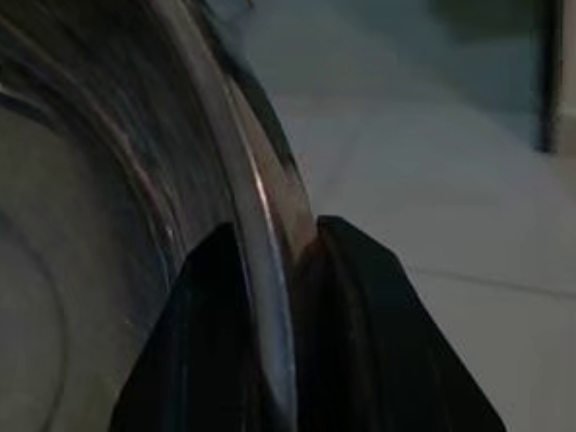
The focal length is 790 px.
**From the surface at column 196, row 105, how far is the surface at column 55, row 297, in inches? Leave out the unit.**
2.1

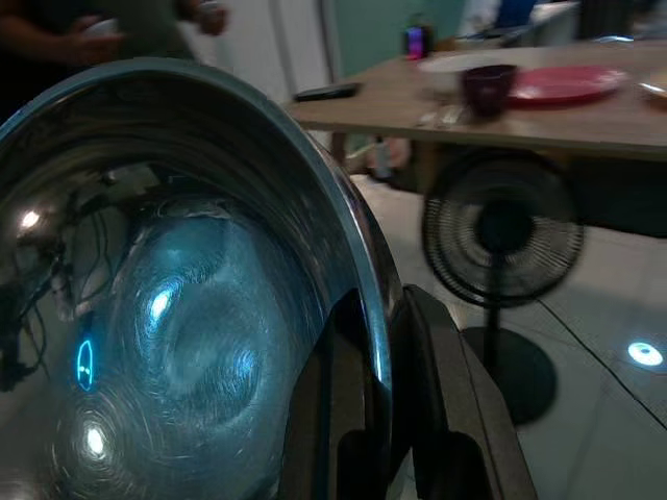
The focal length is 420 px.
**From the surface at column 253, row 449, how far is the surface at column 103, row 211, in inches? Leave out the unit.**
3.9

